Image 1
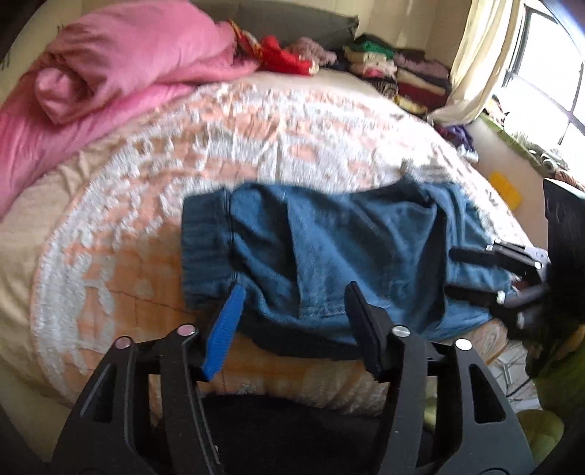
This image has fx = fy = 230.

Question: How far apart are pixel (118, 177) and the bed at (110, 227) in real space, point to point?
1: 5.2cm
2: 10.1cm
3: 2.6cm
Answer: 2

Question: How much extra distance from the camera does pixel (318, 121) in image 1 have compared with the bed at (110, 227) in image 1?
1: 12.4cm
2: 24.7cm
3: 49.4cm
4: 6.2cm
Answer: 2

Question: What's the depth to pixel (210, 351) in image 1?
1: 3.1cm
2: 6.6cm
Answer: 2

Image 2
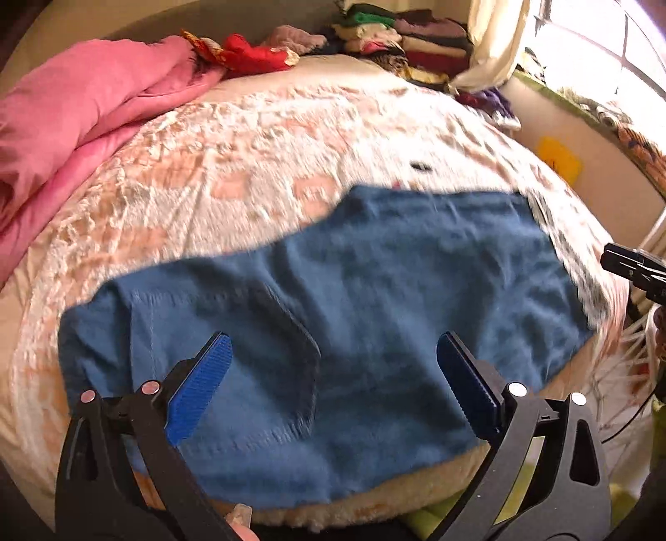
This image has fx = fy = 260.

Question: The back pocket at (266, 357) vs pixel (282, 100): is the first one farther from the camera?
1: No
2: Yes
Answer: 1

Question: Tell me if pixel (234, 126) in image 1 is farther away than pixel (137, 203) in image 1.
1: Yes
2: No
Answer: 1

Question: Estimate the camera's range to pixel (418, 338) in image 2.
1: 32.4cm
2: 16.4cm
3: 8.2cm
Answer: 2

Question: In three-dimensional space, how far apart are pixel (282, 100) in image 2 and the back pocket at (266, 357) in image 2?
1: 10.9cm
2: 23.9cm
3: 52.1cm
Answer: 3

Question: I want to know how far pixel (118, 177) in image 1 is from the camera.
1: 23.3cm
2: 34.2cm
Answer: 1

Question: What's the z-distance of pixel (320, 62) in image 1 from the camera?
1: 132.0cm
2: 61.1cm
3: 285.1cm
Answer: 1

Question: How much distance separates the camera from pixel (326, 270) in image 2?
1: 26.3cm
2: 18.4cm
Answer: 2

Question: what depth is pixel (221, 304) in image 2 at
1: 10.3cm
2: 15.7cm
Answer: 2

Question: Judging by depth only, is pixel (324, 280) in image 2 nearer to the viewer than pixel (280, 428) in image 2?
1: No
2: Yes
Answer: 1

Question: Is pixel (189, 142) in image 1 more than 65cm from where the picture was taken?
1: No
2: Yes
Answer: 1

